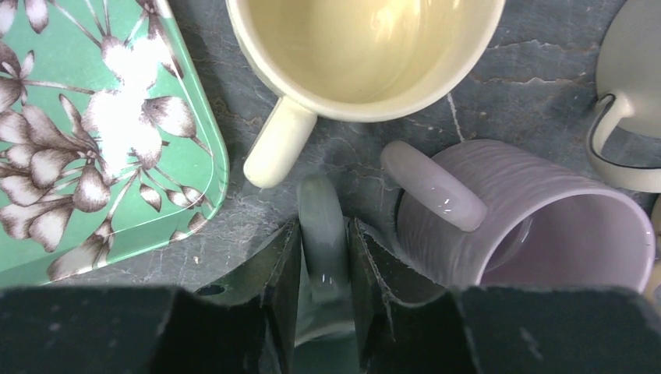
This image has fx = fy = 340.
**If a level laser beam moves downward across the image from its top, which of the lilac mug near (508, 221) or the cream mug near (358, 61) does it cross first?
A. the lilac mug B. the cream mug**
B

**On which side should I place a label so it stays clear of the lilac mug near (508, 221), left or right?
A. right B. left**
B

**If the lilac mug near (508, 221) swapped spots with whatever lies at the centre of the frame, would the centre item head left or right?
A. left B. right**
B

**Hit the green flowered tray near (113, 153) sideways toward the farthest side edge of the frame. Which way is that, left or right?
A. left B. right**
B

